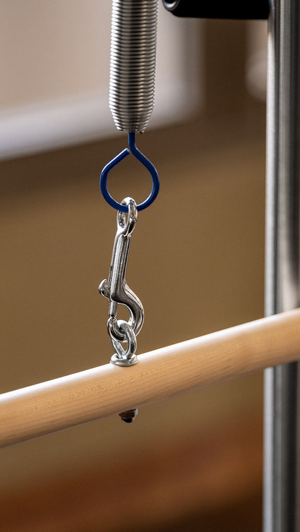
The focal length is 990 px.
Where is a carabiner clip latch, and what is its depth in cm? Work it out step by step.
Pixel: (118, 277)
Edge pixels: (120, 342), (123, 199)
Span in the image = √((123 - 120)² + (342 - 199)²) = 143 px
Real span ≈ 8.5 cm
Depth = focal length · real span / span in the image = 990 · 8.5 / 143 = 58.8 cm
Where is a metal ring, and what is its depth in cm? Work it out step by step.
Pixel: (116, 163)
Edge pixels: (125, 211), (134, 133)
Span in the image = √((134 - 125)² + (211 - 133)²) = 79 px
Real span ≈ 4.7 cm
Depth = focal length · real span / span in the image = 990 · 4.7 / 79 = 58.9 cm
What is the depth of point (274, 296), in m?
0.700
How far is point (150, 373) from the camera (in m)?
0.566
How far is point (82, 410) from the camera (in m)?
0.546
